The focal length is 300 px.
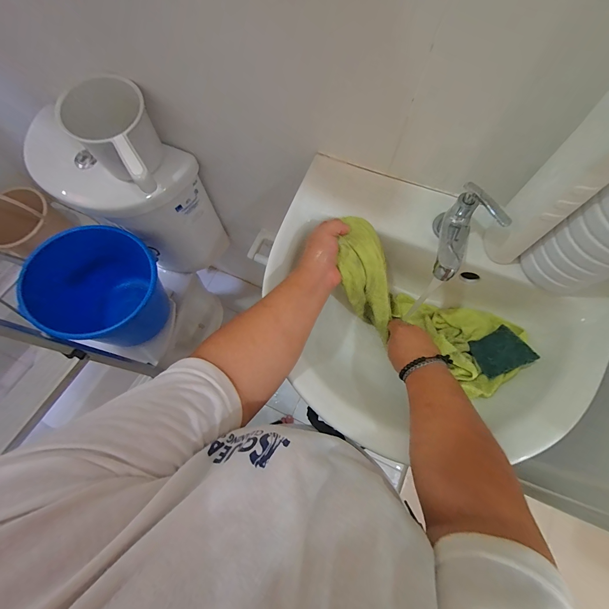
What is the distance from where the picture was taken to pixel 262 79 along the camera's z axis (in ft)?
1.978

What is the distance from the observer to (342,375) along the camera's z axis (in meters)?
0.445

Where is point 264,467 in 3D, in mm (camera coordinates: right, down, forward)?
(-31, 129, 236)

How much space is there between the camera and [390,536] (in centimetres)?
21.8

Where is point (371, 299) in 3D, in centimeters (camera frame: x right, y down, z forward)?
(10.3, -0.7, 45.6)

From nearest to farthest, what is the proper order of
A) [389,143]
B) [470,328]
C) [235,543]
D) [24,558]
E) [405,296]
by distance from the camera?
[24,558], [235,543], [389,143], [470,328], [405,296]

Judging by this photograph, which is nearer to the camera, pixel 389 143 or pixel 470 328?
pixel 389 143

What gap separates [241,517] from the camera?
196 mm

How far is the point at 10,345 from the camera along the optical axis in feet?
4.341

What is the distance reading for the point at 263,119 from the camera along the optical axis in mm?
645

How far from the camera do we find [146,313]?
849 mm

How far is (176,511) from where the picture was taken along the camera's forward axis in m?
0.175

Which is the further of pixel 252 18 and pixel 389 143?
pixel 252 18

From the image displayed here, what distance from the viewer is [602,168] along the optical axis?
0.262 meters

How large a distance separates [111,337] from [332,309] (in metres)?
0.624

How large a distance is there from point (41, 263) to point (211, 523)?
0.736 metres

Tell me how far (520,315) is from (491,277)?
0.086 m

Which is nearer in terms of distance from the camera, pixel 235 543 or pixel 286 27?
pixel 235 543

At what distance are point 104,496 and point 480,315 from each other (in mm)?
521

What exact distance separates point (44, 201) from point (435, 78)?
1.516 m

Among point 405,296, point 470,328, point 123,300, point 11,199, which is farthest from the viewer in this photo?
point 11,199

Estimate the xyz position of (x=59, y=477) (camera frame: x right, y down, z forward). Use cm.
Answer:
(-13.1, 9.3, 15.9)
